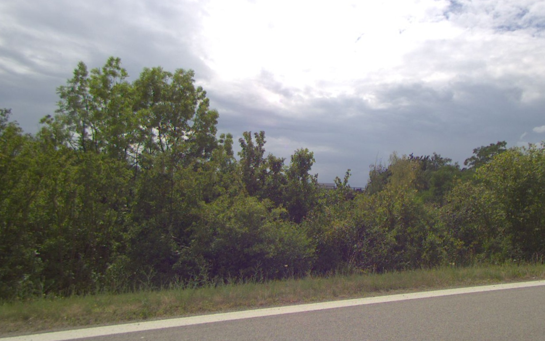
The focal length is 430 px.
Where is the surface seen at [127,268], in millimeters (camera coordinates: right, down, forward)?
(-3750, 2455, 11253)

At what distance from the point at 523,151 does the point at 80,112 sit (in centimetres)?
1900

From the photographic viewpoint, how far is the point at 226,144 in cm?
1790

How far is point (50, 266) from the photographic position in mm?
10167

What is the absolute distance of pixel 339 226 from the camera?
14633 millimetres

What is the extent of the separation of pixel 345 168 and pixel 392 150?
5302 centimetres

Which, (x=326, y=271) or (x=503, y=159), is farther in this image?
(x=503, y=159)

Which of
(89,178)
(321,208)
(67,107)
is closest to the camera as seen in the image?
(89,178)

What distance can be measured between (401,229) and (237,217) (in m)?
6.70

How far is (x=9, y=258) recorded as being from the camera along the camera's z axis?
9.44m

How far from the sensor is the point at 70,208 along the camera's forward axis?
12.0 meters

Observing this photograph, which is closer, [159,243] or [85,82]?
[159,243]

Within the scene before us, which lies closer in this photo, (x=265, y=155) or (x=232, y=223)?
(x=232, y=223)

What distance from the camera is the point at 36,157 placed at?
9.51 m

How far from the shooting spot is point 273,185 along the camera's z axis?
16.5 m

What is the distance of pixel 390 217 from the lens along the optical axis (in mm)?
15543

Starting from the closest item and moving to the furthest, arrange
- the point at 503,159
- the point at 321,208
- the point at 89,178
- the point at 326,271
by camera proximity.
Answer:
the point at 89,178 < the point at 326,271 < the point at 321,208 < the point at 503,159

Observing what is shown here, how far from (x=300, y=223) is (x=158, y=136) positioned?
8.76 m

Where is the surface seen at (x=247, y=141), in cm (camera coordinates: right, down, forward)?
(-105, -120, 1874)

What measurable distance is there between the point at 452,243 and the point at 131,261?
11208mm

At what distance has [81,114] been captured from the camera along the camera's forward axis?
17.5m

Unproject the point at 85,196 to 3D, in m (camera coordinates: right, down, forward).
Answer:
(-4.83, 0.67, 11.34)

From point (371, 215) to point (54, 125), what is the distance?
12183 millimetres
